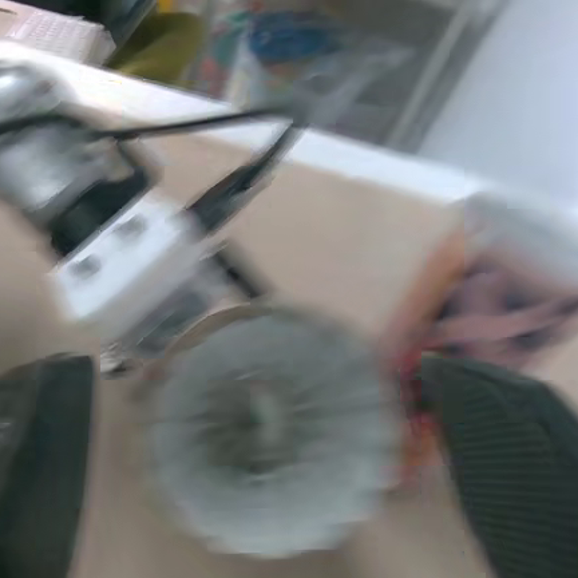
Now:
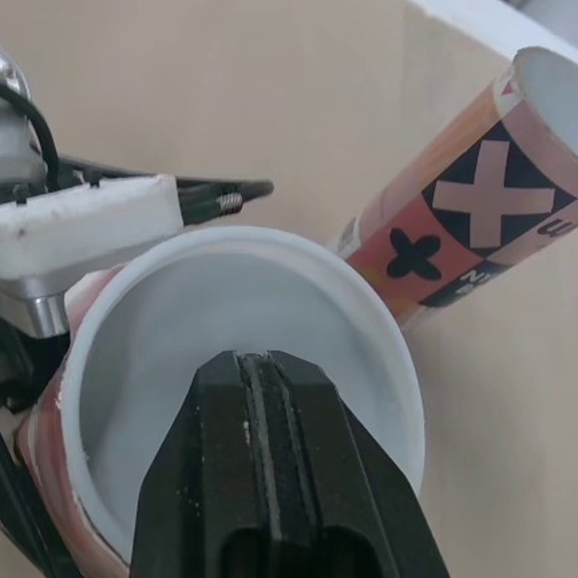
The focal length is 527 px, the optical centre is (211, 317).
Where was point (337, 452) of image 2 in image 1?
on the gripper
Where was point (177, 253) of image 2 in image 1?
moved
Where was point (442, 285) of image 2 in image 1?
hidden
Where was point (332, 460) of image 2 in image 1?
on the gripper
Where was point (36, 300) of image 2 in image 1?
moved
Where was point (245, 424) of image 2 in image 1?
on the gripper
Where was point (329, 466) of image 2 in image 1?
on the gripper
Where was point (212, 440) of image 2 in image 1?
on the gripper
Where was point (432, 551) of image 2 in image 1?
on the gripper
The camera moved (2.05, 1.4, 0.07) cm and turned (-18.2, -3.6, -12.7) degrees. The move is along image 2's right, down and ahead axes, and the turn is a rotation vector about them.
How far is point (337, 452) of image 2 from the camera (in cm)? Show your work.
Match in image 1: it moves with the camera, so can't triangulate
Depth by eye: about 6.5 cm
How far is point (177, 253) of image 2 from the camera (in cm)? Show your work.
Match in image 1: it moved, so can't triangulate
Depth by eye: about 9.4 cm
